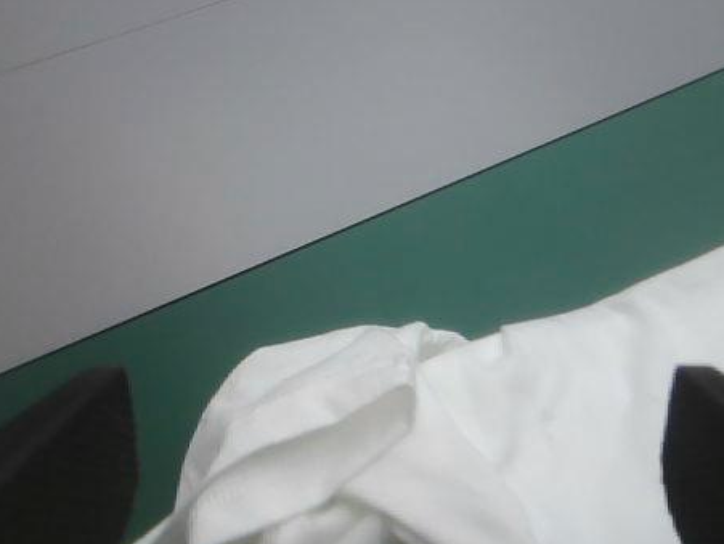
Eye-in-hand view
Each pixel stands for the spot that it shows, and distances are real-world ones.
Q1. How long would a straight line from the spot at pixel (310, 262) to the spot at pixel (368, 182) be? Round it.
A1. 2 inches

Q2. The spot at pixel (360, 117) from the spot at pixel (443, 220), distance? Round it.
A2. 3 inches

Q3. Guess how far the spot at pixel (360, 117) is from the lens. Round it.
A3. 18 inches

